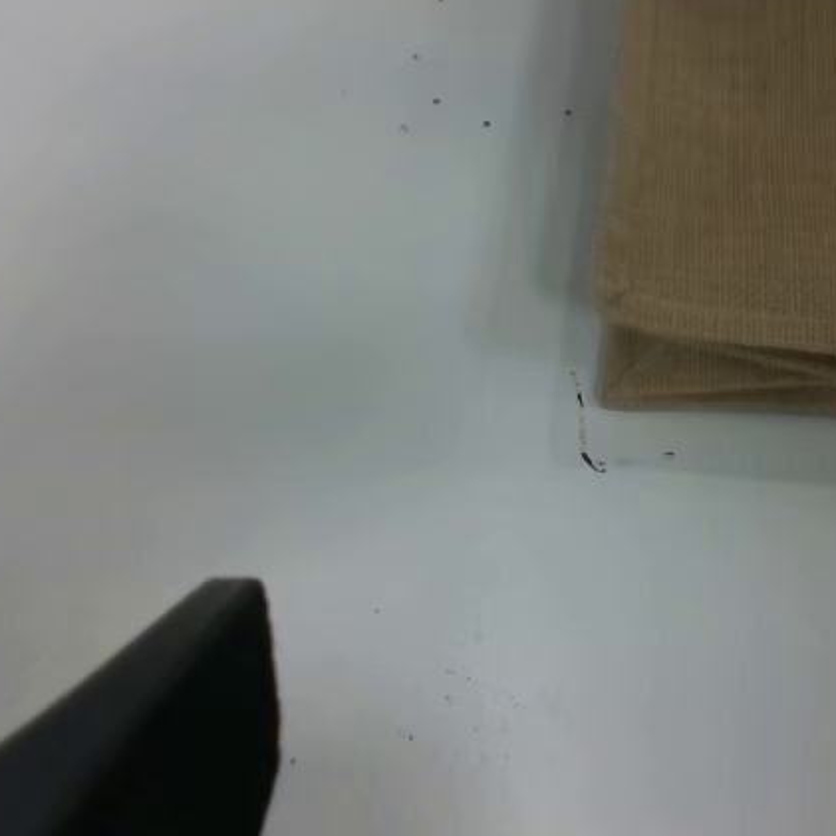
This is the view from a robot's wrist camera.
[request] How far do the fingertips need to slide left or right to match up with the folded side gusset at (x=727, y=370)? Give it in inches.
[reply] right 1.5 in
[request] How far off is the folded side gusset at (x=727, y=370) from whoever took this picture? Give it in inches.
[reply] roughly 13.7 in
